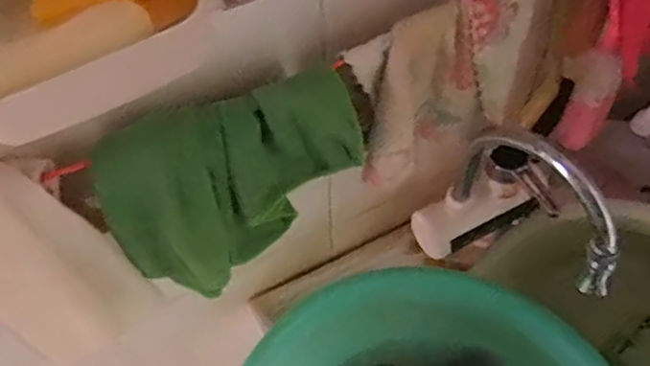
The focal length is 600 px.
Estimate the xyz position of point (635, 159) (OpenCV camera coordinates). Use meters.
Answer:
(0.363, -0.028, 0.708)

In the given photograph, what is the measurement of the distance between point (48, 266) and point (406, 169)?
261 millimetres

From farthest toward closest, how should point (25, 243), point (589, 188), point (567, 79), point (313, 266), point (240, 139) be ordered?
point (313, 266) → point (567, 79) → point (589, 188) → point (240, 139) → point (25, 243)

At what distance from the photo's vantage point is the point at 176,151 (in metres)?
0.388

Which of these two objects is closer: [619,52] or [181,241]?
[181,241]

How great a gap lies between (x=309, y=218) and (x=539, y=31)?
0.311 m

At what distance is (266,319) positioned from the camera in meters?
0.697

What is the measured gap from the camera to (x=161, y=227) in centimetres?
40.7

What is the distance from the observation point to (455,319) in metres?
0.609

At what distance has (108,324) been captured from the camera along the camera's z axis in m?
0.397

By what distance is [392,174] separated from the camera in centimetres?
47.4

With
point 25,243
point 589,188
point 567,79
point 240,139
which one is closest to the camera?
point 25,243

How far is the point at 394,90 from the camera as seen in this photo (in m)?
0.440

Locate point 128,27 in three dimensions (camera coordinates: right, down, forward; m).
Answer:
(-0.092, -0.073, 0.284)

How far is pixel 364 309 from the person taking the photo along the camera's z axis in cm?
62.7

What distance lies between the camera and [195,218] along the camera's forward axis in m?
0.405

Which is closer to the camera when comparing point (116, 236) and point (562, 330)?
point (116, 236)

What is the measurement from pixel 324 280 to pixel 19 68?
0.487 m

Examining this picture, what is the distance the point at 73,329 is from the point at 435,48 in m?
0.316

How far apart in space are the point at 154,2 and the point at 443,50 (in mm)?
240

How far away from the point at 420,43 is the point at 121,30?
0.737 feet

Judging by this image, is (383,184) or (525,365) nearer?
(383,184)

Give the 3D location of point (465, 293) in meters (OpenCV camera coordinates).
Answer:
(0.140, 0.110, 0.603)
